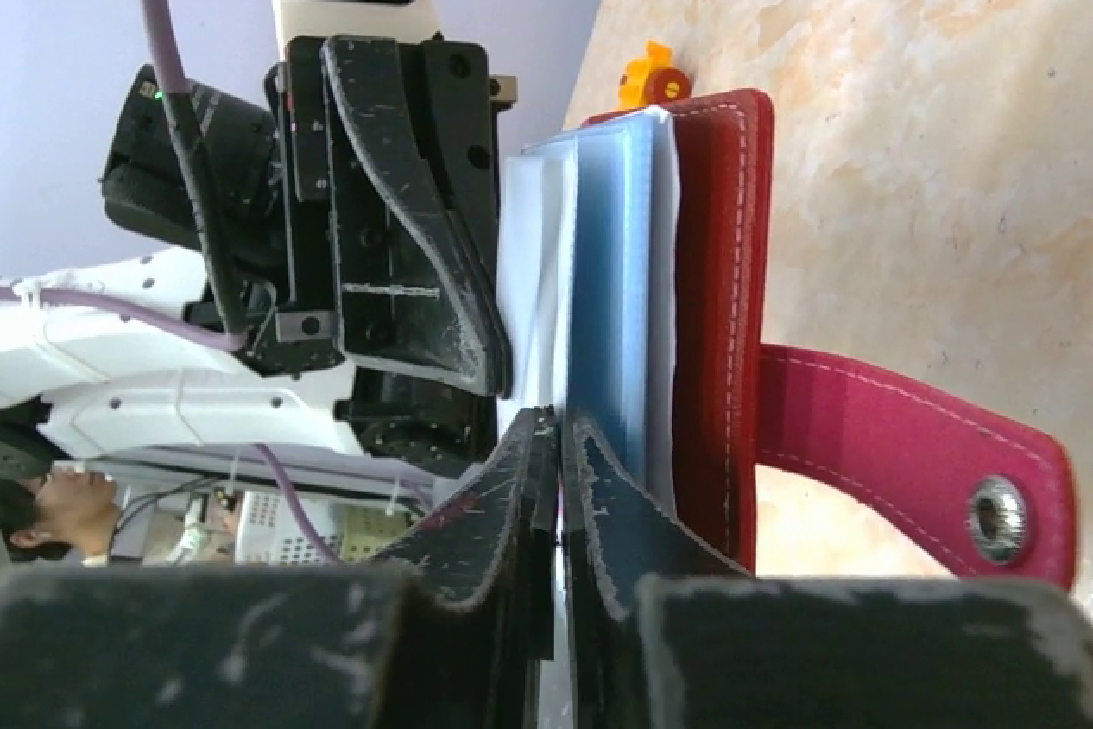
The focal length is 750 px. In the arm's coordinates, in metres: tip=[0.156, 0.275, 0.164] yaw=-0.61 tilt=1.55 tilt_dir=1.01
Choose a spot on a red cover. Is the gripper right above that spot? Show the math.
Red cover: at (798, 410)
Going straight down, the gripper lands at: (1073, 538)
Offset right in the image ≈ 0.027 m (measured in the arm's xy plane; from this camera angle, the point appears left of the landing spot)
Offset up in the image ≈ -0.002 m
Image right, in the arm's axes = (cos(yaw), sin(yaw)) = (cos(-0.61), sin(-0.61)) = (0.820, -0.573)
Image up, in the arm's axes = (-sin(yaw), cos(yaw)) = (0.573, 0.820)
Move = offset right × image right + offset up × image up = 0.027 × (0.820, -0.573) + (-0.002) × (0.573, 0.820) = (0.021, -0.017) m
Goal = tip + move = (0.156, 0.275) + (0.021, -0.017) = (0.177, 0.258) m
Length of the move = √(0.021² + (-0.017)²) = 0.027 m
Lined up (within 0.02 m)? 0.027 ≥ 0.02, so no
